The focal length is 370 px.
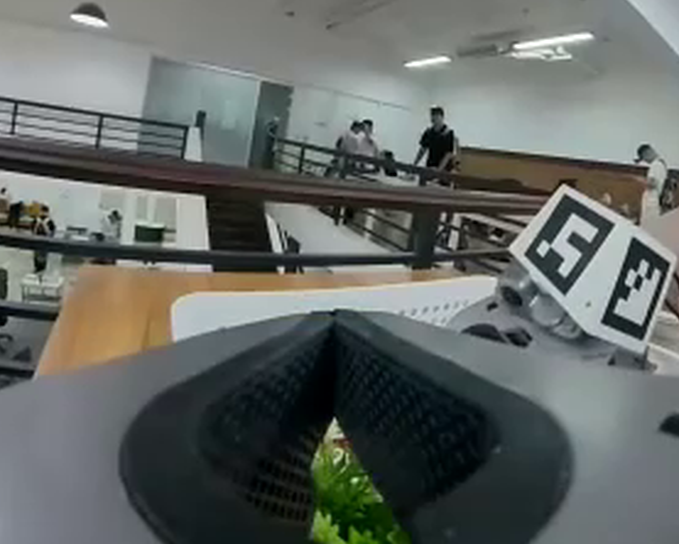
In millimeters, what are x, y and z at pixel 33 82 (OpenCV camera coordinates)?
(-5257, -2763, 4550)

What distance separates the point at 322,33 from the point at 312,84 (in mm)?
1029

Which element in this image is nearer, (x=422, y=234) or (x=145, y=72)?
(x=422, y=234)

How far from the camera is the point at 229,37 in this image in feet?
17.911

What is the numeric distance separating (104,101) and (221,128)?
87.30 inches

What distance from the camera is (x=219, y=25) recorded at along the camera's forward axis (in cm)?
528.4

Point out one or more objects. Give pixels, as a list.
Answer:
- flowers (351, 506)

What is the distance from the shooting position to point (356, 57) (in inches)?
243.08

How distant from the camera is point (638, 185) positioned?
411.7 centimetres

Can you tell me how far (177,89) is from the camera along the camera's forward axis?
5744 millimetres

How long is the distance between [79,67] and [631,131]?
881.2 cm

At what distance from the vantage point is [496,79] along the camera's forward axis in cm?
548.3

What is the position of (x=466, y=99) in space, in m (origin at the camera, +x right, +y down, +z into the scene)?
(2.359, -2.968, 5.946)

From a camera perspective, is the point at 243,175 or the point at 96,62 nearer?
the point at 243,175

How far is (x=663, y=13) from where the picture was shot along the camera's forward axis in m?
1.698

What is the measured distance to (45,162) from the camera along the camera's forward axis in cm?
66.3

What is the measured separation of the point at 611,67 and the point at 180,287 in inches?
244.04
